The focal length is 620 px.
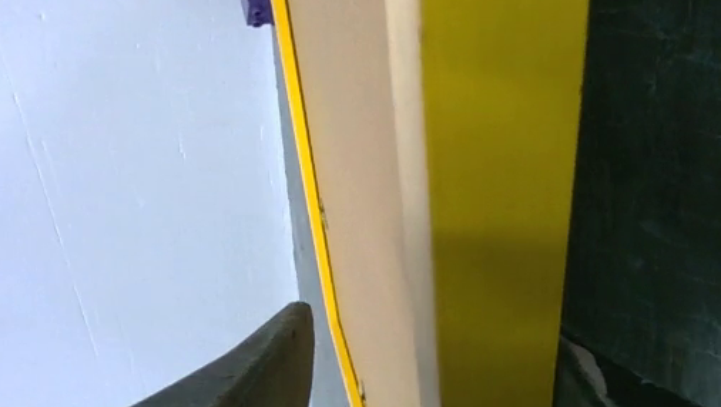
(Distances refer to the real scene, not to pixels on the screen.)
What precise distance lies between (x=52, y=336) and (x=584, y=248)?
0.67 m

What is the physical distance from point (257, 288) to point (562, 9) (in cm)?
71.1

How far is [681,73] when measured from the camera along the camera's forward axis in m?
0.14

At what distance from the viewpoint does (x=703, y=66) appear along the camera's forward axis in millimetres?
138

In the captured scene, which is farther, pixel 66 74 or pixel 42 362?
pixel 42 362

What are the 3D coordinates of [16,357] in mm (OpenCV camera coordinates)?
(-373, 170, 700)

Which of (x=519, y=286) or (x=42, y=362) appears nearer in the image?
(x=519, y=286)

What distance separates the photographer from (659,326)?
16.5 centimetres

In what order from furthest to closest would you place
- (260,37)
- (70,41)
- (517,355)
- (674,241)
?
(260,37) > (70,41) > (674,241) > (517,355)

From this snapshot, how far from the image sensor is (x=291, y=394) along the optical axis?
0.12m

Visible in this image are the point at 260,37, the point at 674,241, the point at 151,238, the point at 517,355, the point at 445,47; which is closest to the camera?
the point at 445,47

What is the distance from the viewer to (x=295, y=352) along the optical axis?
4.95 inches

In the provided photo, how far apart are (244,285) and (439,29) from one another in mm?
704

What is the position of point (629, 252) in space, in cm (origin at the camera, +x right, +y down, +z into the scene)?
(7.8, 1.4, 17.2)

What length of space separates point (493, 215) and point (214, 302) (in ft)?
2.30

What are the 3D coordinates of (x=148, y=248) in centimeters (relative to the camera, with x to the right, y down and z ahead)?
(-22.9, 5.0, 69.7)

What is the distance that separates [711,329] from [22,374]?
74.4 cm

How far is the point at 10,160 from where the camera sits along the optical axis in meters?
0.62

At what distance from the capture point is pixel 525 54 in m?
0.07

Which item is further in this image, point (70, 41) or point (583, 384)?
point (70, 41)

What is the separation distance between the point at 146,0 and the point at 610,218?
1.759 feet

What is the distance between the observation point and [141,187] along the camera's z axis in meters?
0.67

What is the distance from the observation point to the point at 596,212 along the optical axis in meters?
0.18
